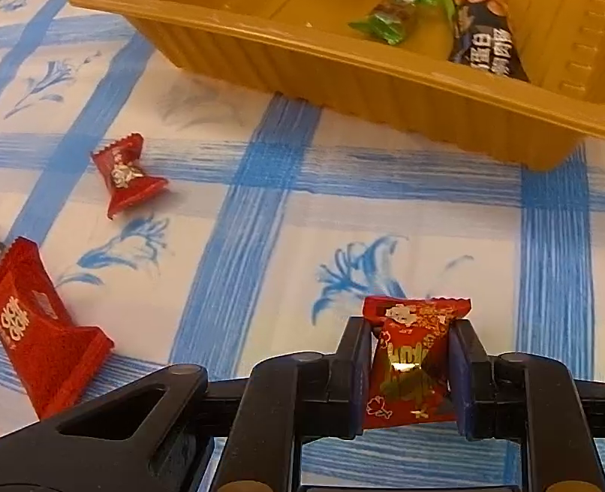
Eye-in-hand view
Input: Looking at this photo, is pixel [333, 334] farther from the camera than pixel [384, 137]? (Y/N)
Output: N
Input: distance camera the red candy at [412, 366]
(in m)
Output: ~0.134 metres
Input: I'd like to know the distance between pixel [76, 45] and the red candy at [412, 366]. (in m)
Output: ~0.323 metres
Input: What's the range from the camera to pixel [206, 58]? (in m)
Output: ~0.266 metres
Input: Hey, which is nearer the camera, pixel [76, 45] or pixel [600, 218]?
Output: Pixel [600, 218]
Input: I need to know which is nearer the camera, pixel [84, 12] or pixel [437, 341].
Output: Pixel [437, 341]
